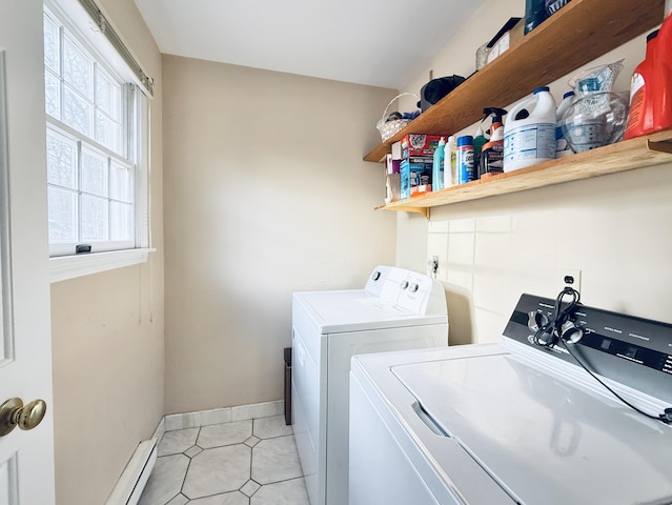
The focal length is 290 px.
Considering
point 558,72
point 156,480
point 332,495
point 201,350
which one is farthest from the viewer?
point 201,350

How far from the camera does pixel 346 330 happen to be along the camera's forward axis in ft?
4.27

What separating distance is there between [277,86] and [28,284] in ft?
6.29

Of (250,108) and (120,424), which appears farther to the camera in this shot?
(250,108)

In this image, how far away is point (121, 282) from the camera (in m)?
1.38

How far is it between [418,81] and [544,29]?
4.40 feet

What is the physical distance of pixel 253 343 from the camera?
6.92 ft

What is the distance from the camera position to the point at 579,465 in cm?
53

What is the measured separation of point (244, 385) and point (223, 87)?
6.79 feet

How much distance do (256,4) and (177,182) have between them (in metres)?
1.11

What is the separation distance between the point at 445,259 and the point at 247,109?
1636mm

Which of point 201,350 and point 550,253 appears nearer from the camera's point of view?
point 550,253

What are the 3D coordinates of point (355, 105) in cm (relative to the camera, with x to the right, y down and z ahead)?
(15, -111, 222)

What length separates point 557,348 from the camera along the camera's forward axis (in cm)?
91

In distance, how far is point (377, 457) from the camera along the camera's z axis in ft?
2.56

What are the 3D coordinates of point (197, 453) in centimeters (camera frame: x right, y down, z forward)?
(-85, 124, 181)

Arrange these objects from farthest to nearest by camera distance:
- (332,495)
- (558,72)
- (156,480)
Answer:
1. (156,480)
2. (332,495)
3. (558,72)

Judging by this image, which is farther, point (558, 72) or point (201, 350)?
point (201, 350)

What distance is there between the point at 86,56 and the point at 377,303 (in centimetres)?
175

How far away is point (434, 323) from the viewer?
1405 millimetres

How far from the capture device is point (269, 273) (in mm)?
2102

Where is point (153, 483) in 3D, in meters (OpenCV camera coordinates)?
(-0.99, 1.25, 1.60)

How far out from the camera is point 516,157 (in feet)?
2.90
